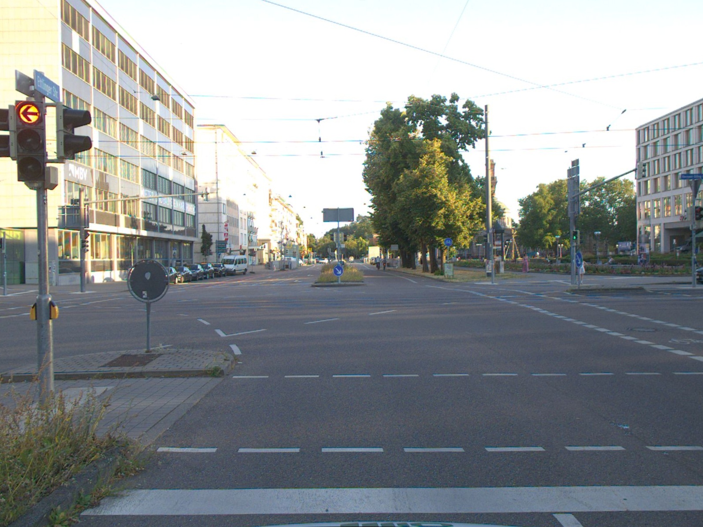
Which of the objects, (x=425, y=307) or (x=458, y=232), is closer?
(x=425, y=307)

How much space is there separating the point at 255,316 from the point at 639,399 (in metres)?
12.4

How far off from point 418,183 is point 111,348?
4901 cm

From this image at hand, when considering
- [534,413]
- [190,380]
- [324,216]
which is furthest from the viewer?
[324,216]

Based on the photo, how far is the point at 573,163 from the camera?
44042 millimetres

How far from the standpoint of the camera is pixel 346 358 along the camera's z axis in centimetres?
1152

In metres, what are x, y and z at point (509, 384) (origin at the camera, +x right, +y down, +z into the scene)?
(2.01, 1.48, 9.05)

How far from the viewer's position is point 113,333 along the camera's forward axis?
15978mm

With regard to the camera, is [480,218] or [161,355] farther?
[480,218]

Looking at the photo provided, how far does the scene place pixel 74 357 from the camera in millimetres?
11283

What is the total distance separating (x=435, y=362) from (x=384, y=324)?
18.6 feet

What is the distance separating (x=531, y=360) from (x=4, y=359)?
903cm

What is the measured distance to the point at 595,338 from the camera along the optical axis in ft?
45.7

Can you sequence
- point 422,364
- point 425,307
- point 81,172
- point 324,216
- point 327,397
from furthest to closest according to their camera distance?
1. point 81,172
2. point 324,216
3. point 425,307
4. point 422,364
5. point 327,397

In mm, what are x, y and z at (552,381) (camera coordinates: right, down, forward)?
(2639, 1470, 9272)

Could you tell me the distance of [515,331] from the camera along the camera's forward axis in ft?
49.9

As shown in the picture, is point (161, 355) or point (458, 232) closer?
point (161, 355)

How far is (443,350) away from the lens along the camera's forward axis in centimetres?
1253

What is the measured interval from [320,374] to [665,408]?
4.48 m

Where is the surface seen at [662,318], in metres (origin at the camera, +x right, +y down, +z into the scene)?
(7.64, 1.28, 17.37)

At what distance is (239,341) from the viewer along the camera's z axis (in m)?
13.9

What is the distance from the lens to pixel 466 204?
205ft

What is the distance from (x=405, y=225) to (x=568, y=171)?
3007 cm
